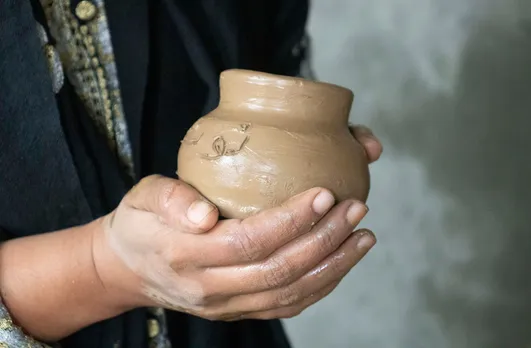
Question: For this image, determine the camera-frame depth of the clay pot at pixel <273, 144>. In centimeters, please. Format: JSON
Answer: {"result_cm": 55.0}

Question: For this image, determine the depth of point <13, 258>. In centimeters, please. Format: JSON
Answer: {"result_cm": 60.5}

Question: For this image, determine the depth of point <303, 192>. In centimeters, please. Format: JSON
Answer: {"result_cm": 54.5}

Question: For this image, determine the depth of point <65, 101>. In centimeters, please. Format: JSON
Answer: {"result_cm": 63.5}

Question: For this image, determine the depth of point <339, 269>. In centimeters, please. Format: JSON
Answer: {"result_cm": 57.5}

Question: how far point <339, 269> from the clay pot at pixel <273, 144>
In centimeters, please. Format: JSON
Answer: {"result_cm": 8.5}

